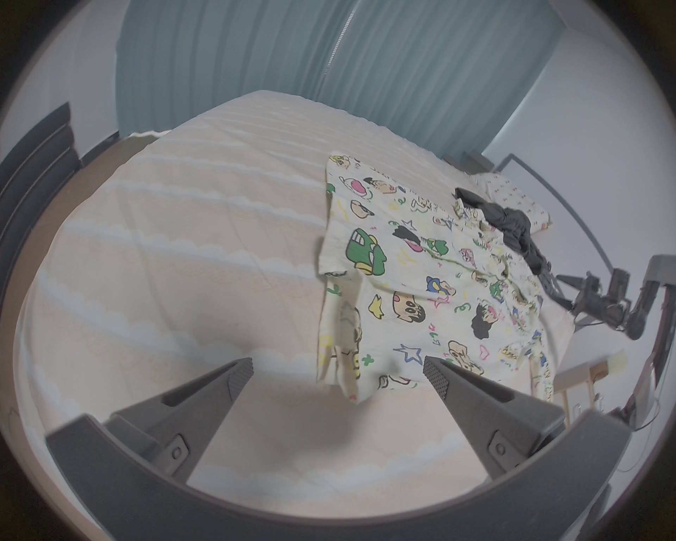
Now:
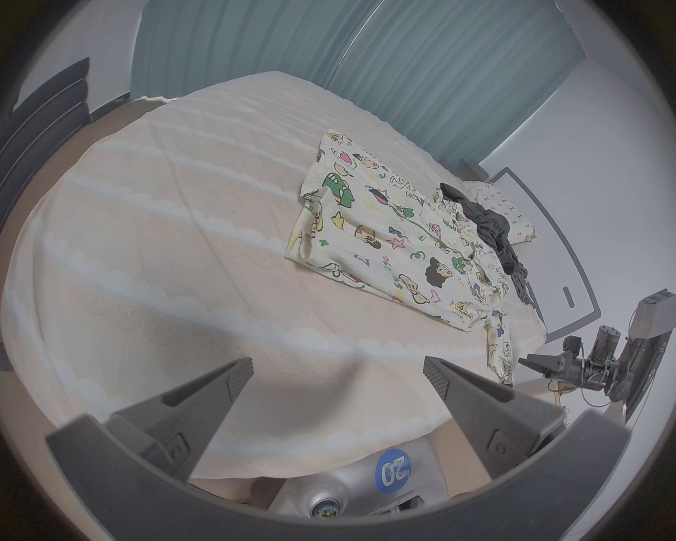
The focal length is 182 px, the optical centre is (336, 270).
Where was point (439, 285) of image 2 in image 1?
[486, 335]
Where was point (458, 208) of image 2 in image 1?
[479, 215]
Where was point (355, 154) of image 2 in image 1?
[367, 179]
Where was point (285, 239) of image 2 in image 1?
[312, 351]
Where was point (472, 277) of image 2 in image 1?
[509, 300]
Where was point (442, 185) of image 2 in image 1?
[457, 191]
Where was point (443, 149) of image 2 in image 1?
[444, 144]
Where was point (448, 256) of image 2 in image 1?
[486, 288]
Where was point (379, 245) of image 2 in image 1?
[423, 314]
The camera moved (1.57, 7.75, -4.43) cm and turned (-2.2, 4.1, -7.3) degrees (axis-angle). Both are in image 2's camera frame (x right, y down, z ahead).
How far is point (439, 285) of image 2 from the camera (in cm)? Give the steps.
In image 1: (486, 335)
Lens distortion: too large to triangulate
Estimated depth ≈ 24.9 cm
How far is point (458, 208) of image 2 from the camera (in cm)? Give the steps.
In image 1: (479, 215)
Lens distortion: too large to triangulate
Estimated depth ≈ 53.7 cm
